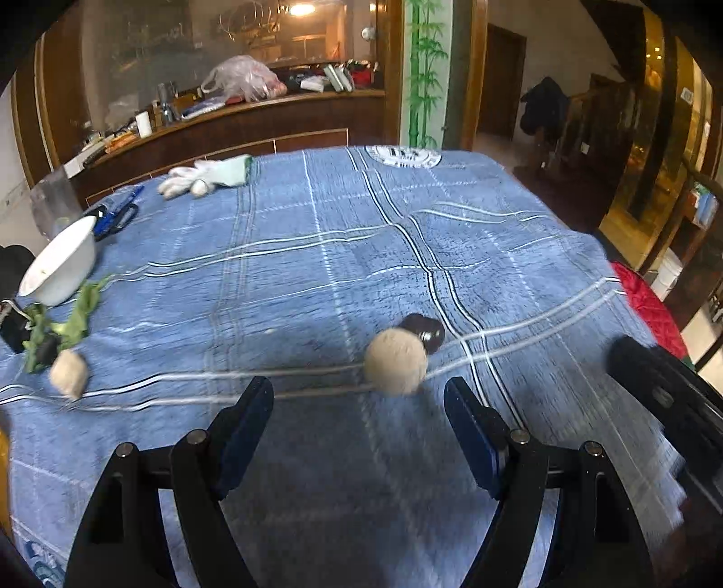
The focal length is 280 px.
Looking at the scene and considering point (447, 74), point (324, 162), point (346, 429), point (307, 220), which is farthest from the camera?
point (447, 74)

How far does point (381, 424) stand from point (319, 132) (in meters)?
0.741

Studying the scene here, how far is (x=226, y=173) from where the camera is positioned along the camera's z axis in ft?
1.105

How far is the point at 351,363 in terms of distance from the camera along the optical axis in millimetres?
164

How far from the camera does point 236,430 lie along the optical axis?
0.075 meters

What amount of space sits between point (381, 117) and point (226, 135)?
42.4 centimetres

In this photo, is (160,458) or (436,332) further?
(436,332)

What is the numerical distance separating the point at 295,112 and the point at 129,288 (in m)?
0.616

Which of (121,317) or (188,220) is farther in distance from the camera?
(188,220)

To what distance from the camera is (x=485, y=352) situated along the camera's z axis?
165 millimetres

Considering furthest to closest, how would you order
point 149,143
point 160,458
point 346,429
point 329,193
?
point 149,143 → point 329,193 → point 346,429 → point 160,458

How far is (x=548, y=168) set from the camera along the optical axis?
2211mm

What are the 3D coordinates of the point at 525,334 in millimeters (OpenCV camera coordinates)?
(120, 20, 174)

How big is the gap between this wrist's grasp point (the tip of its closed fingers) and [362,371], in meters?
0.031

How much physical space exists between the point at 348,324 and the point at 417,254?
0.087m

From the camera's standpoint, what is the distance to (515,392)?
0.481 ft

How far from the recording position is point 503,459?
2.50 inches

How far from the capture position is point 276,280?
0.699 feet

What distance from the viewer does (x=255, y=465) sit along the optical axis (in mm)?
120

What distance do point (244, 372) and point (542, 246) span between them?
0.269 m

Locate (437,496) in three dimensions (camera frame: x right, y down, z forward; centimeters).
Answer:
(3.8, 9.3, 10.9)

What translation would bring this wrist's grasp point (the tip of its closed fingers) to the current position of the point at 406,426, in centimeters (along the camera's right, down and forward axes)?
(2.5, 2.9, 0.7)

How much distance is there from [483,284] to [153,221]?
0.397 metres

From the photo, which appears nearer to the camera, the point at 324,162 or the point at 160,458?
the point at 160,458

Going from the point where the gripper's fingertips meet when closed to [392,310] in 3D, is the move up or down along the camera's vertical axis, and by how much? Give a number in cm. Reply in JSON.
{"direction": "up", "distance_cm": 3.1}

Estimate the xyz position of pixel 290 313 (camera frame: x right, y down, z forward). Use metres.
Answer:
(-0.046, 0.005, 0.187)

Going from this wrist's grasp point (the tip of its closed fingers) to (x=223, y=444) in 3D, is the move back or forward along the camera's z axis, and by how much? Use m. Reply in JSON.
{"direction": "back", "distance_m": 0.064}
